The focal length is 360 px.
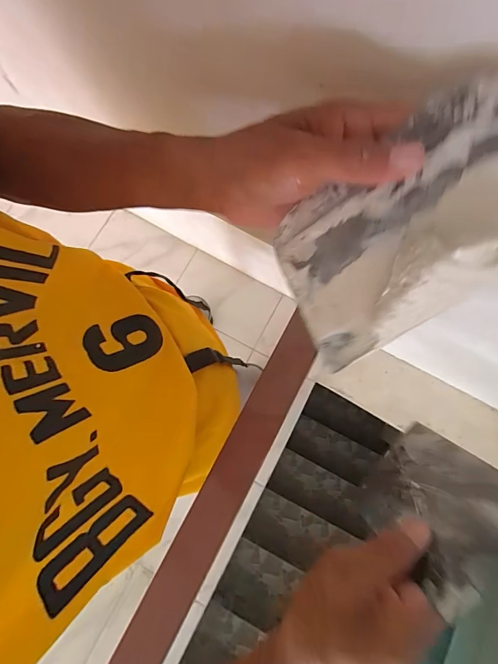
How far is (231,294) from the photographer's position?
1.36m

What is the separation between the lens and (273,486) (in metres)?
2.71

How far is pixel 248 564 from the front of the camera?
2.35 metres

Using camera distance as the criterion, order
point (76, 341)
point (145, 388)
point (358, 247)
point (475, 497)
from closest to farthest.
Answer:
point (358, 247), point (475, 497), point (76, 341), point (145, 388)

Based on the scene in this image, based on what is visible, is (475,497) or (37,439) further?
(37,439)

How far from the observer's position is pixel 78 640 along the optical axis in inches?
50.21

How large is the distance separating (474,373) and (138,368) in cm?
107.2

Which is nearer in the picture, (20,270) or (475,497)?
(475,497)

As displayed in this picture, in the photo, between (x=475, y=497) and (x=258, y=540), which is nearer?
(x=475, y=497)

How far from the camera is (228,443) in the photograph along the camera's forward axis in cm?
42.9

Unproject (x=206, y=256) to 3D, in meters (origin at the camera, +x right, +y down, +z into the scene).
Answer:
(-0.147, -0.301, 1.361)

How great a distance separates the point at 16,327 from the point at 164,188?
15.1 centimetres

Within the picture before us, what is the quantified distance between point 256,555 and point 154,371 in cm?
238.5

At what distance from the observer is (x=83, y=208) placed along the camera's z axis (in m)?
0.32

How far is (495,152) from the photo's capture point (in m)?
0.14

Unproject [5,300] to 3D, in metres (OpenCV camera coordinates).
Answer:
(-0.167, -0.026, 0.277)

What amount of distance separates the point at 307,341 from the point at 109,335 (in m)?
0.21

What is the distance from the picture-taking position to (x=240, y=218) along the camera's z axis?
228 millimetres

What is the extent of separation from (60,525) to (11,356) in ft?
0.39

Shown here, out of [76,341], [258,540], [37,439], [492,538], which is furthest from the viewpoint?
[258,540]

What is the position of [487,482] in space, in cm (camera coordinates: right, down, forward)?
(16.4, 10.0, 23.9)

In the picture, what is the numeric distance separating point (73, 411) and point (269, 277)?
937mm

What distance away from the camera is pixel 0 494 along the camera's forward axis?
231 mm
